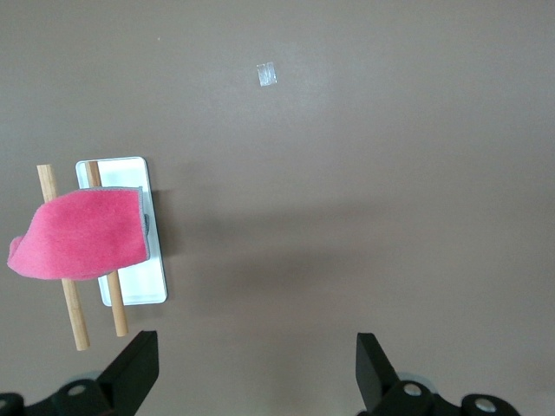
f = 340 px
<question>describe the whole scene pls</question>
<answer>A pink cloth with a grey edge lies across two wooden sticks, partly over a white tray on a plain grey-brown surface. A small shiny patch sits near the top, and two black gripper fingers show at the bottom. Soft shadows fall across the middle.</answer>
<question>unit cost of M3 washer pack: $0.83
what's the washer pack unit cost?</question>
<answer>The washer pack costs $0.83 per unit.</answer>
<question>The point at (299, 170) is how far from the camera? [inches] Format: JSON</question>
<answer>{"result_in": 20.6}</answer>
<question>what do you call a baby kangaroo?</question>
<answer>A joey</answer>
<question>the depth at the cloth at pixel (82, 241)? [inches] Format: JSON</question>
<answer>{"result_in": 14.5}</answer>
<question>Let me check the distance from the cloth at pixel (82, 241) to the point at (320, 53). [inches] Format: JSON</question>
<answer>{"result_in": 15.8}</answer>
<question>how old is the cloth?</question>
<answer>Can't tell from the photo</answer>
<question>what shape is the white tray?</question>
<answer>Rectangle with rounded corners</answer>
